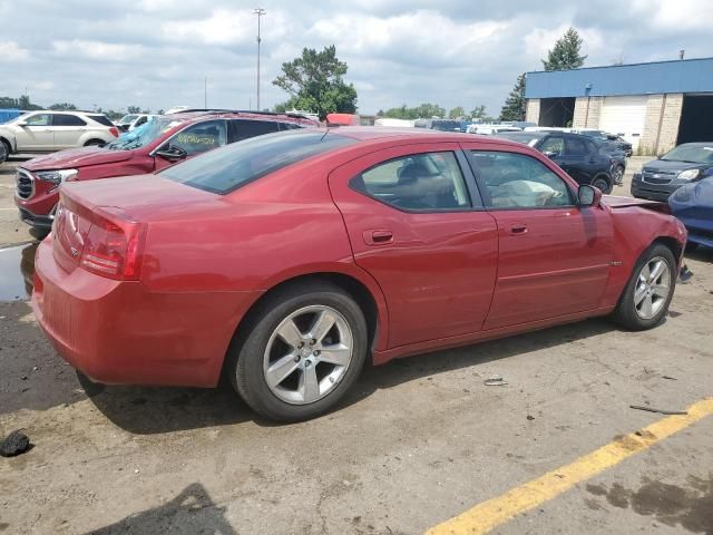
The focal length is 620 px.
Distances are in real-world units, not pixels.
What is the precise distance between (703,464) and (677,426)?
0.40 metres

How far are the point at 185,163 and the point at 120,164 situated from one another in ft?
12.3

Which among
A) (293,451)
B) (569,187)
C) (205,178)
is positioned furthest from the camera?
(569,187)

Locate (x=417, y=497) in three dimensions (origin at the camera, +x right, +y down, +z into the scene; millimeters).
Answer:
(266, 1008, 2725)

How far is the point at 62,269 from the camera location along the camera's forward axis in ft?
10.2

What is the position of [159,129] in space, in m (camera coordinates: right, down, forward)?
(-2.63, -1.84, 8.30)

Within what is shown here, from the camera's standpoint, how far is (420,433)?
3.29m

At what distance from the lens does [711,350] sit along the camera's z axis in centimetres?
476

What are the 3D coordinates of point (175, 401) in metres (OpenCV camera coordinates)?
(-1.02, 0.76, 3.52)

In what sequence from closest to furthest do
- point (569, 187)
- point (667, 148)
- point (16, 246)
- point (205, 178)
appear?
point (205, 178), point (569, 187), point (16, 246), point (667, 148)

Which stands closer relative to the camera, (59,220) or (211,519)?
(211,519)

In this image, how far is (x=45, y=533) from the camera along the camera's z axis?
7.86ft

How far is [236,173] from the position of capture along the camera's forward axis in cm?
358

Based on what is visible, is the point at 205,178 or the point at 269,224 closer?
the point at 269,224

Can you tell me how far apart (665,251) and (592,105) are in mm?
44768

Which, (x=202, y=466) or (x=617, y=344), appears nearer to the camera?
(x=202, y=466)

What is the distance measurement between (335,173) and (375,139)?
45 cm

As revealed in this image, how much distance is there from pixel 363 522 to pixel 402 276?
1.38 m

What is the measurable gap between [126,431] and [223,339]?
739 millimetres

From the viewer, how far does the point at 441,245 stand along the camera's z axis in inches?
142

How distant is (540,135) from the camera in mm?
13562

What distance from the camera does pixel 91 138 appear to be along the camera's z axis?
19844mm

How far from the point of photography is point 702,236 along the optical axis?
7.99 metres
